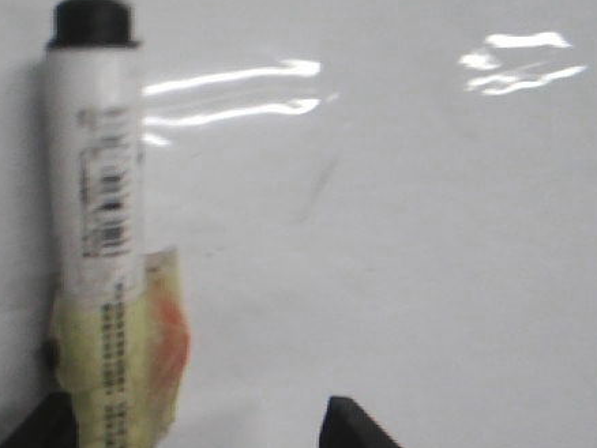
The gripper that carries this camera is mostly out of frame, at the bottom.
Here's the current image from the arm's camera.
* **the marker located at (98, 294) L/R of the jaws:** left
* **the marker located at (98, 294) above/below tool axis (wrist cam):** up: 1 in
